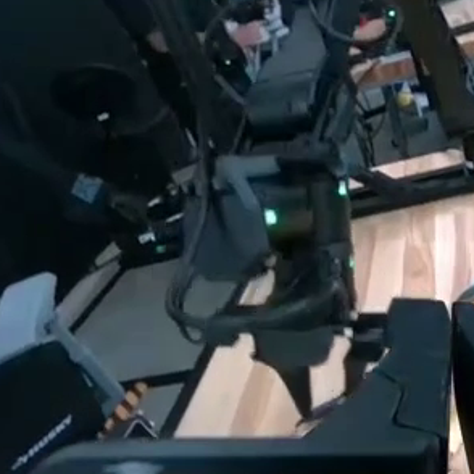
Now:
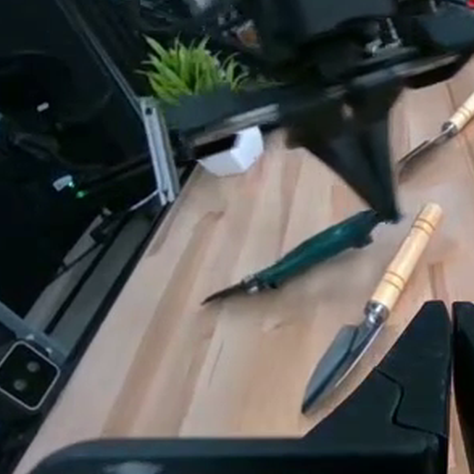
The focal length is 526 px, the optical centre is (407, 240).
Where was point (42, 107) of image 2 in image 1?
[102, 117]
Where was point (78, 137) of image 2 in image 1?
[129, 148]
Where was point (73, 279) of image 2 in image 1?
[103, 280]
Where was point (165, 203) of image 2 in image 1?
hidden
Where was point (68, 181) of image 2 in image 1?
[151, 237]
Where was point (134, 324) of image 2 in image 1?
[222, 408]
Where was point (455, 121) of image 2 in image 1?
out of view
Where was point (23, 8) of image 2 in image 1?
[102, 26]
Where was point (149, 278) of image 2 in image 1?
[232, 361]
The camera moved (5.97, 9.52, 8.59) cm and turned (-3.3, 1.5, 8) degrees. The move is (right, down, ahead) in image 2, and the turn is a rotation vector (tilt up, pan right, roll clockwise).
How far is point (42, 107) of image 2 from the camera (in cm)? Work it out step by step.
Same point in image 1: (102, 117)
Lens distortion: too large to triangulate
Depth ≈ 273.3 cm
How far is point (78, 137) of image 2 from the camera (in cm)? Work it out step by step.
Same point in image 1: (129, 148)
Lens distortion: small
Without the rotation = (129, 148) rotated by (3.3, -1.5, -8) degrees = (96, 157)
Shift in y = 157 - 137 = 20 px
Pixels from centre = 157 - 240 = -83 px
Depth = (focal length · move down - pixels from centre · move ahead) / shift = (526 · 9.52 - (-83) · 8.59) / 20 = (5007.52 - (-712.97)) / 20 = 5720.49 / 20 = 286.0 cm
